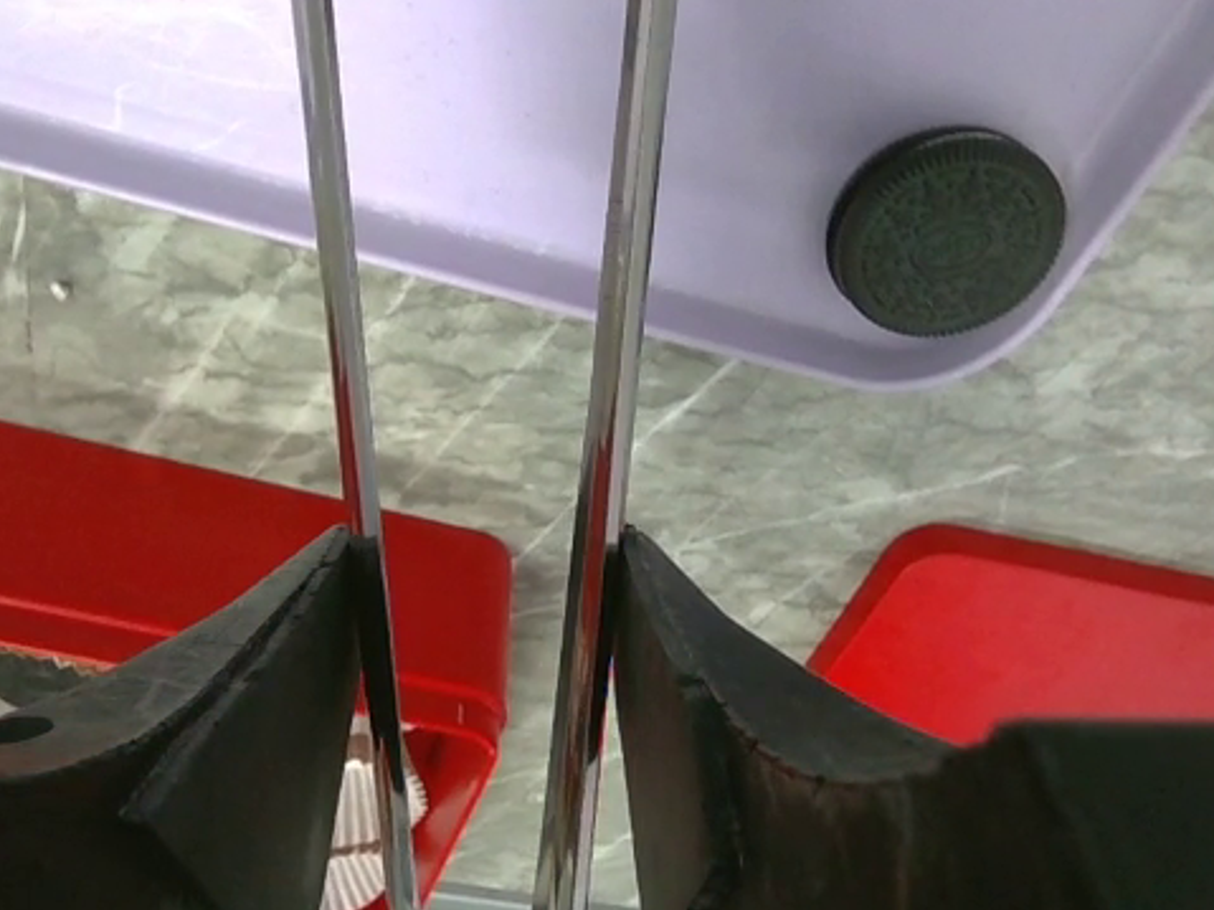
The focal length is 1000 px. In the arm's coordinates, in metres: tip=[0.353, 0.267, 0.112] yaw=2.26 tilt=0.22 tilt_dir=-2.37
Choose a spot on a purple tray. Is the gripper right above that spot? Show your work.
Purple tray: pixel (49, 1)
Going straight down, the gripper lands at: (507, 273)
Gap right in the image ≈ -0.088 m
Gap up in the image ≈ 0.055 m
Image right, in the arm's axes = (cos(yaw), sin(yaw)) = (cos(2.26), sin(2.26)) = (-0.636, 0.772)
Image up, in the arm's axes = (-sin(yaw), cos(yaw)) = (-0.772, -0.636)
Move = gap right × image right + gap up × image up = -0.088 × (-0.636, 0.772) + 0.055 × (-0.772, -0.636) = (0.014, -0.103) m
New position = tip + move = (0.353, 0.267) + (0.014, -0.103) = (0.367, 0.164) m
Distance to move = √(0.014² + (-0.103)²) = 0.104 m
Lined up (within 0.02 m)? 0.104 ≥ 0.02, so no
